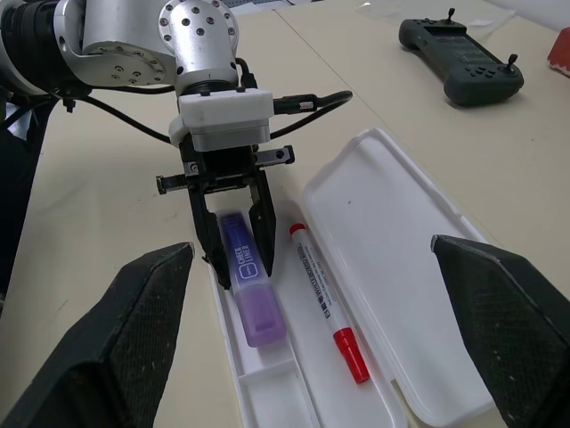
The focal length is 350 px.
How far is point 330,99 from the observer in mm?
279

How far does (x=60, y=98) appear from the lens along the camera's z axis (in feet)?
0.922

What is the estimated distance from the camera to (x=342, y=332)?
235 millimetres

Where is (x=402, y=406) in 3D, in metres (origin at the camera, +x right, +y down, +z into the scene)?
(0.074, 0.117, 0.213)

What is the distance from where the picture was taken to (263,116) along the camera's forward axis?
19.4 centimetres

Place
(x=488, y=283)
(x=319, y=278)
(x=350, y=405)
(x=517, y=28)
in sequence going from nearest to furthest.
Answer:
(x=488, y=283)
(x=350, y=405)
(x=319, y=278)
(x=517, y=28)

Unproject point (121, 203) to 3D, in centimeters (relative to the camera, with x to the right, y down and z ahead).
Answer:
(-15.8, -1.2, 34.2)

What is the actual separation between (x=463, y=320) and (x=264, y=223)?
18.8 centimetres

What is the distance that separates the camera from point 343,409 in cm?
21.4

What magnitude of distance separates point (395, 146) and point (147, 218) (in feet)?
0.748

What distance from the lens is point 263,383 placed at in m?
0.225

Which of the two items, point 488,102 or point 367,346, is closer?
point 367,346

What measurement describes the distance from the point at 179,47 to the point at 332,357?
0.234 metres

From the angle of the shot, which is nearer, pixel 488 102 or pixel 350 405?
pixel 350 405

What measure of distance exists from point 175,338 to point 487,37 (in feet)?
2.245

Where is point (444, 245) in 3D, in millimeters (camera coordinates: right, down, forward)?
(45, 8, 96)

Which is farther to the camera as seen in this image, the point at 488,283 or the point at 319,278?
the point at 319,278

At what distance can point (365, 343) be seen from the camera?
23.3 centimetres

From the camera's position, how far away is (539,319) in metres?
0.061

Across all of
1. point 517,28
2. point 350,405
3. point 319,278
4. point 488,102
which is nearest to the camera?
point 350,405

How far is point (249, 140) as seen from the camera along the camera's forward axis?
0.670ft

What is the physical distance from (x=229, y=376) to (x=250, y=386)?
0.016 meters

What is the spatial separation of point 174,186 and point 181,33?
0.348 ft
